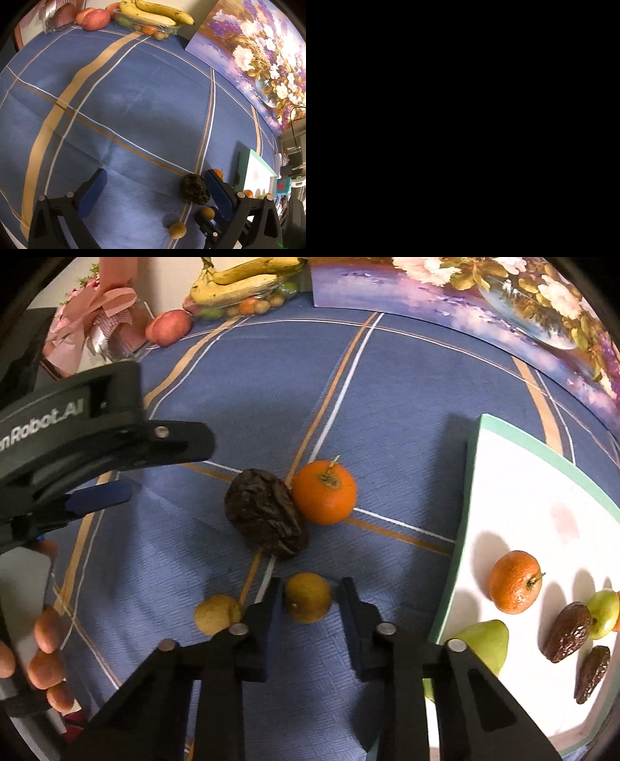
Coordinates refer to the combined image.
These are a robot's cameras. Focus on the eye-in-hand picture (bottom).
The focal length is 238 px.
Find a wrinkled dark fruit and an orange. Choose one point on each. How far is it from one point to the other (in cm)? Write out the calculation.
Wrinkled dark fruit: pixel (266, 513), depth: about 11.7 cm
Orange: pixel (324, 494), depth: about 11.5 cm
Gap across the image: about 3.0 cm
Depth gap = 11.7 - 11.5 = 0.2 cm
Straight-line distance = sqrt(gap across the image^2 + depth gap^2) = sqrt(3.0^2 + 0.2^2) = 3.0 cm
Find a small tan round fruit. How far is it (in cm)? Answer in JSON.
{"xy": [309, 598], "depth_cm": 10.9}
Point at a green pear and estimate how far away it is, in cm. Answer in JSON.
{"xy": [485, 642], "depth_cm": 7.6}
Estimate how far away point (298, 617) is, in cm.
11.2
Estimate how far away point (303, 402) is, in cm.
17.0
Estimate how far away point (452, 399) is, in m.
0.150
